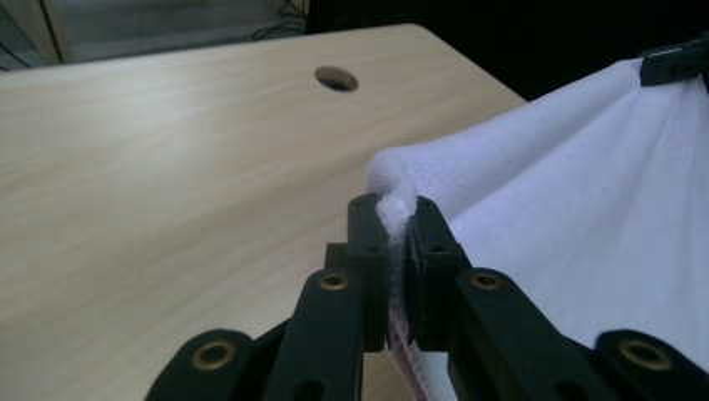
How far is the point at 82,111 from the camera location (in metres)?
0.264

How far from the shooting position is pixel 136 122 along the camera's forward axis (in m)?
0.271

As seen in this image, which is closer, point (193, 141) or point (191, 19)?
point (193, 141)

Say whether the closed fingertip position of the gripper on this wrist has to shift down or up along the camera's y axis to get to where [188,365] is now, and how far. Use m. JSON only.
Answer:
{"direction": "down", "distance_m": 0.018}

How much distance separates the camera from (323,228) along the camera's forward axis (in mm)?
258

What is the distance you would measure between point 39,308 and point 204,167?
0.124m

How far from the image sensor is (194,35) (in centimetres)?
148.8

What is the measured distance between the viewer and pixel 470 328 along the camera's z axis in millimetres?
63

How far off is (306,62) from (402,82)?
114 millimetres

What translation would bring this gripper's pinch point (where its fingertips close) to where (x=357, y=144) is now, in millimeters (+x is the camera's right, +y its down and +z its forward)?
(-7, -57, 218)

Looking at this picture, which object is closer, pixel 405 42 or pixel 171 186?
pixel 171 186

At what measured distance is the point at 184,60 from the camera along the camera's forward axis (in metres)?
0.335

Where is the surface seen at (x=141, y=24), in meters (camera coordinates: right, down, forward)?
(-0.829, -0.689, 1.407)

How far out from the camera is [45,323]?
0.174 metres

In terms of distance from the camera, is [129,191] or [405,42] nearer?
[129,191]

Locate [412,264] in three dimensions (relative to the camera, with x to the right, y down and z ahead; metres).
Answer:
(0.014, 0.015, 0.085)

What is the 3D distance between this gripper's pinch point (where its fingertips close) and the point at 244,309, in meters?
0.131

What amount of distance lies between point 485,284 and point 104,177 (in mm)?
250

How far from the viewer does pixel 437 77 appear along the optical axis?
0.464m

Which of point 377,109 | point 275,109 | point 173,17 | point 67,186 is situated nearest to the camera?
point 67,186

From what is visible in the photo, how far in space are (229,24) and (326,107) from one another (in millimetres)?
1551

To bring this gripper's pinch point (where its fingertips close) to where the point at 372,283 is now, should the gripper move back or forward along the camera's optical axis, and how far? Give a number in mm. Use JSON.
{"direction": "back", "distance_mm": 34}

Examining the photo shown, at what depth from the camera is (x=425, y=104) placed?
411 millimetres

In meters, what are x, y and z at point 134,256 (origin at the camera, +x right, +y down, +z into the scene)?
(-0.126, 0.033, 0.207)

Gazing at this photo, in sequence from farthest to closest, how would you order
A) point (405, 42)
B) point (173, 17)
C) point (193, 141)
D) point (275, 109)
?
point (173, 17) → point (405, 42) → point (275, 109) → point (193, 141)

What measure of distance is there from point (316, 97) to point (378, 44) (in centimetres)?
17.5

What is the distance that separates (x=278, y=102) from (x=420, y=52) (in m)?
0.257
